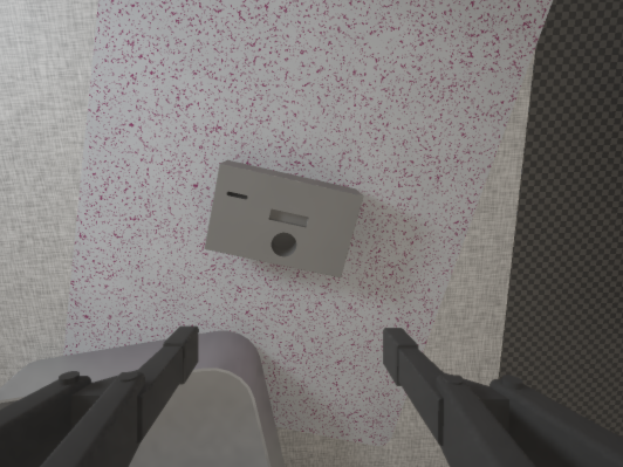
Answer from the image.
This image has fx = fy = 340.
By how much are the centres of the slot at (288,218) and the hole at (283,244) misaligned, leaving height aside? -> 26 mm
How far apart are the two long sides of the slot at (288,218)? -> 11 mm
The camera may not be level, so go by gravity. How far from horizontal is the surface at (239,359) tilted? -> 90°
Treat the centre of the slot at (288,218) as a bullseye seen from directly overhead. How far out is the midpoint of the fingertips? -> 2 mm
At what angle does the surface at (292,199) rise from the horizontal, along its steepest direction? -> 0°
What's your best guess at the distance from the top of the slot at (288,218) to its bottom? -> 6 mm
